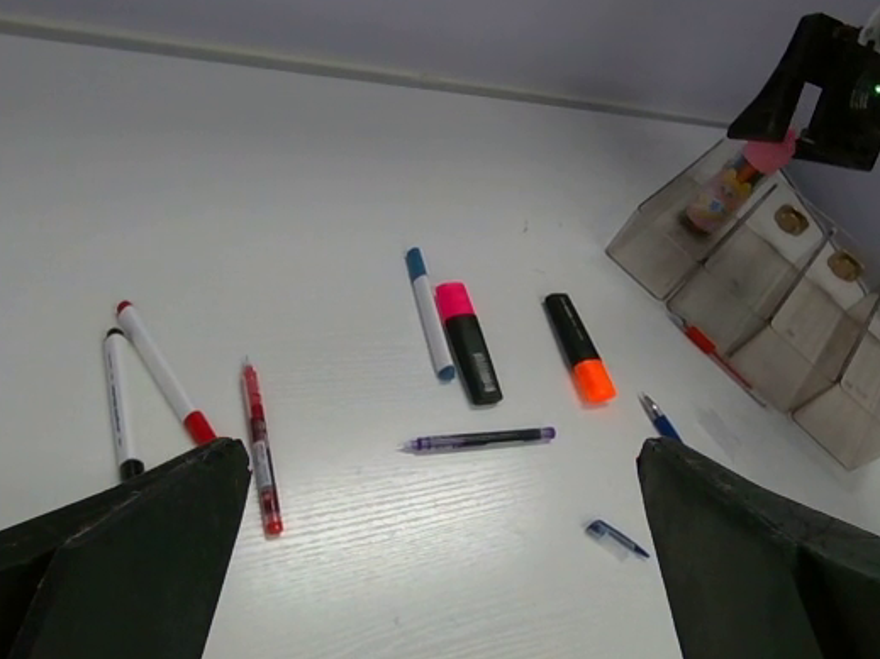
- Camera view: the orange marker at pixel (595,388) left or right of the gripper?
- Right, I think.
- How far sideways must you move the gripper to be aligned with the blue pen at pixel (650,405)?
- Estimate: 0.161 m right.
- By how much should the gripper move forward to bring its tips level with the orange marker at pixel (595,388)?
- Around 0.246 m forward.
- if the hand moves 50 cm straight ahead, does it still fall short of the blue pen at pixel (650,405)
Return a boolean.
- False
